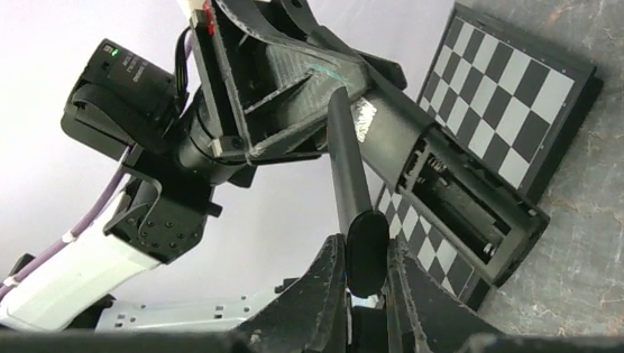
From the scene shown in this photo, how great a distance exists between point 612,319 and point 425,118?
193 mm

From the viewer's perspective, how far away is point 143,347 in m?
0.035

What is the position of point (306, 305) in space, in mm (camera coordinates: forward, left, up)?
(91, 1, -24)

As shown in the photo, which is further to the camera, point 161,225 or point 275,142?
point 161,225

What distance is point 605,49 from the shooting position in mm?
339

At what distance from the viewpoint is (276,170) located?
0.799m

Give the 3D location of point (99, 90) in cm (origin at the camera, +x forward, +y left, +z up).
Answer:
(32.3, 13.1, 5.4)

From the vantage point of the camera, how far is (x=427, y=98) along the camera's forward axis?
61.4 centimetres

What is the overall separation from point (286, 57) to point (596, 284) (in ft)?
0.793

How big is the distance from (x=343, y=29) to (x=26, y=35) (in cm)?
43.4

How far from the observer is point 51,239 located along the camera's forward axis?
0.807 meters

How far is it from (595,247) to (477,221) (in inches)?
7.07

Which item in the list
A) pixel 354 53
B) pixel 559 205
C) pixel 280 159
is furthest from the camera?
pixel 559 205

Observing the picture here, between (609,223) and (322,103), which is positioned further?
(609,223)

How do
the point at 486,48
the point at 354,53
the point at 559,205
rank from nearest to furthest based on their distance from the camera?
the point at 354,53 < the point at 559,205 < the point at 486,48

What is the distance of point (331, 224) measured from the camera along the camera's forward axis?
2.756 feet

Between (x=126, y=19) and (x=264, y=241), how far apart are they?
1.287 feet

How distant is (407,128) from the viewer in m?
0.204

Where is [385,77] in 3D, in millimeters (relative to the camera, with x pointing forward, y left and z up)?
(228, -35, 47)

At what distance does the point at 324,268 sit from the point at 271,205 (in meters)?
0.708

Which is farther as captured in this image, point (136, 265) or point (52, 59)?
point (52, 59)

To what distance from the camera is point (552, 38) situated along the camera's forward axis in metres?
0.409

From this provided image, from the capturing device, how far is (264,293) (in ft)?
1.777
